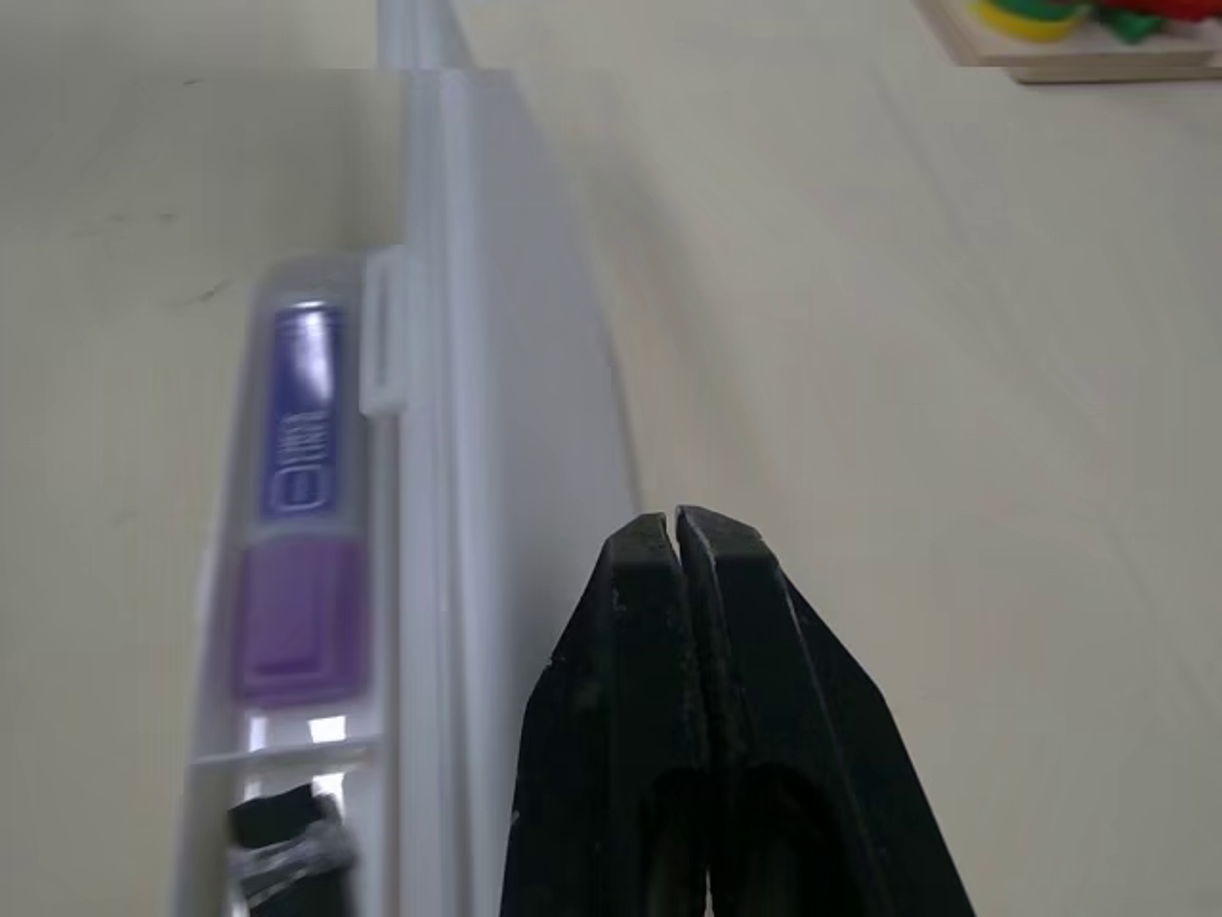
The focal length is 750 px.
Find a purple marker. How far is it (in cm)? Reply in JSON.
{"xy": [302, 616], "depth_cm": 17.7}
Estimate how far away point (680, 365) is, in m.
0.230
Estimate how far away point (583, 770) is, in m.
0.060
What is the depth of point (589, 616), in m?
0.074
